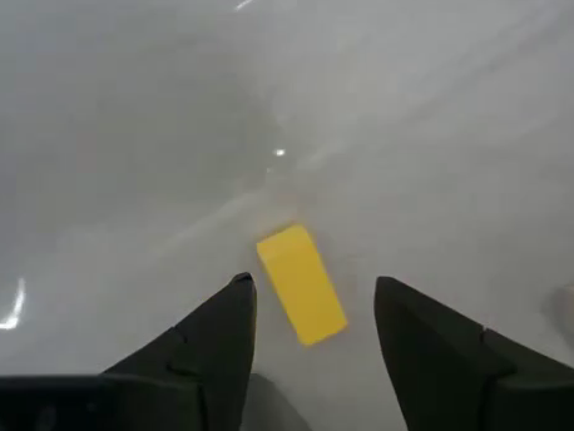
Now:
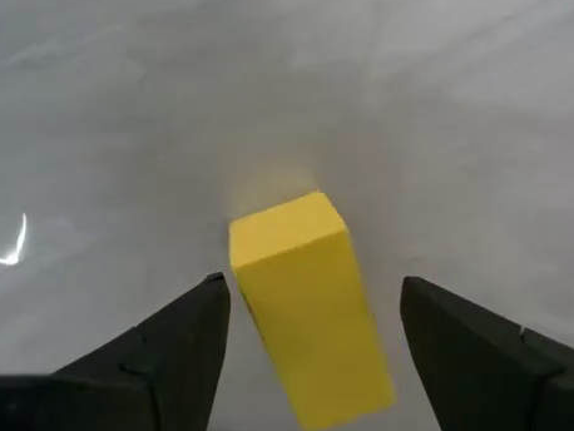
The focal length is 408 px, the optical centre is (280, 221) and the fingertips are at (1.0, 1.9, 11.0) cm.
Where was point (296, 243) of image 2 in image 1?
[289, 250]
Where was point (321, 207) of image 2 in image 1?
[300, 233]
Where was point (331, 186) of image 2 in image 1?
[304, 217]
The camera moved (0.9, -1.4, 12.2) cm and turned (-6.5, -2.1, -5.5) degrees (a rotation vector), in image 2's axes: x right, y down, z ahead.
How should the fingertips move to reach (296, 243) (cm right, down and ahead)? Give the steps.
In image 1: (289, 250)
Lens distortion: small
Corrected for the turn = (289, 250) rotated by (6.5, 2.1, 5.5) degrees = (303, 205)
Disparity in y = 205 − 243 = -38 px
Pixels from centre = 205 − 221 = -16 px
Depth = (focal length × move down − pixels from centre × move ahead) ÷ disparity = (408 × (-1.4) − (-16) × 12.2) ÷ (-38) = (-571.2 − (-195.2)) ÷ (-38) = -376 ÷ (-38) = 9.9 cm
Right of the camera = (x − centre x) × depth ÷ focal length = (296 − 280) × 9.9 ÷ 408 = 0.4 cm
Down from the camera = (y − centre y) × depth ÷ focal length = (243 − 221) × 9.9 ÷ 408 = 0.5 cm
Offset = (right, down, depth) − fingertips = (0.4, 0.5, 9.9) − (1.0, 1.9, 11.0) = (-0.6, -1.4, -1.1) cm
Between the fingers? maybe
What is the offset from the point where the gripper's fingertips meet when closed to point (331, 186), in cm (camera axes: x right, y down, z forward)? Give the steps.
In image 1: (304, 217)
Lens distortion: small, but the parallax is too slight for a reliable depth
Depth by eye ≈ 12.3 cm
Right of the camera = (x − centre x) × depth ÷ focal length = (331 − 280) × 12.3 ÷ 408 = 1.5 cm
Down from the camera = (y − centre y) × depth ÷ focal length = (186 − 221) × 12.3 ÷ 408 = -1.1 cm
Offset = (right, down, depth) − fingertips = (1.5, -1.1, 12.3) − (1.0, 1.9, 11.0) = (0.5, -3.0, 1.3) cm
Between the fingers? no
